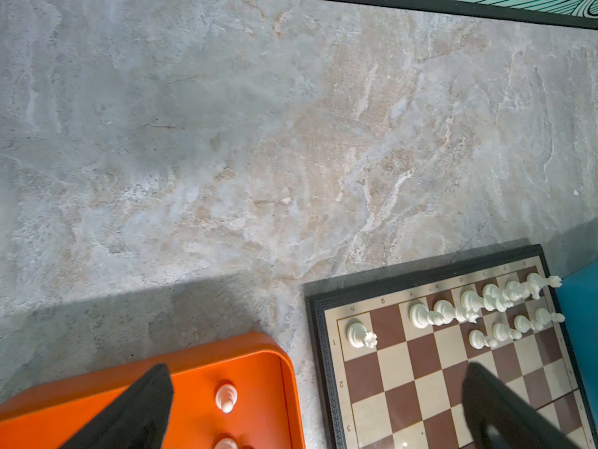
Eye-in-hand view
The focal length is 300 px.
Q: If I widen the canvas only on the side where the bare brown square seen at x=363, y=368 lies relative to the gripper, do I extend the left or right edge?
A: right
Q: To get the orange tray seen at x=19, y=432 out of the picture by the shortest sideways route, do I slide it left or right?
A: left
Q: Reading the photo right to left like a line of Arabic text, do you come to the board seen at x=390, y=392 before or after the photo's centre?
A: before
